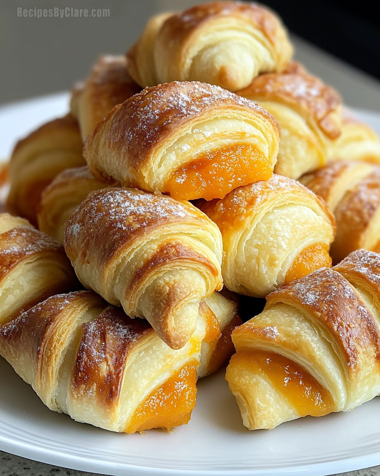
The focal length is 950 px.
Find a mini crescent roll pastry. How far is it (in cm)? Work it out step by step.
Position in the image: (185, 142)
Opposite edges: (85, 145), (277, 139)
Size in pixels = √((277 - 85)² + (145 - 139)²) = 192 px
True size ≈ 7.0 cm
Distance = focal length × true size / size in pixels = 950 × 7.0 / 192 = 34.6 cm
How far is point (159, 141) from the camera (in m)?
0.336
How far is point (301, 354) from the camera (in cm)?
32.5
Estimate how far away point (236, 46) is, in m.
0.407
